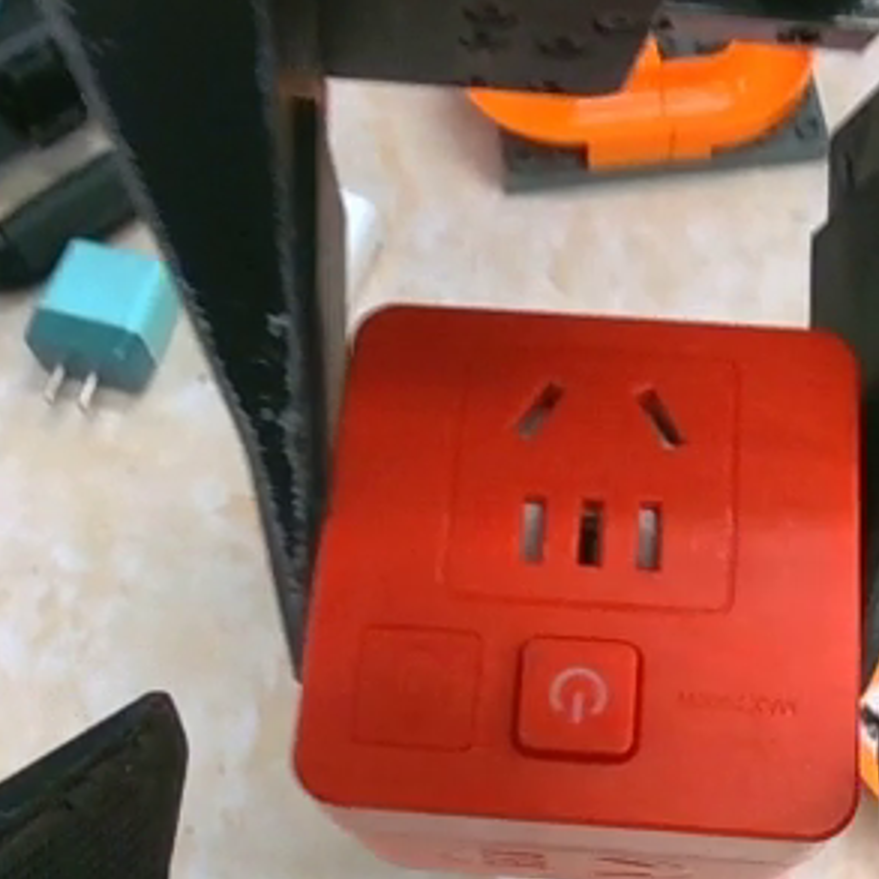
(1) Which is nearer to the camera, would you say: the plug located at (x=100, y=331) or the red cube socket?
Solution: the red cube socket
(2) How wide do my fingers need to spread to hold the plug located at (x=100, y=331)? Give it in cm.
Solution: 4.7 cm
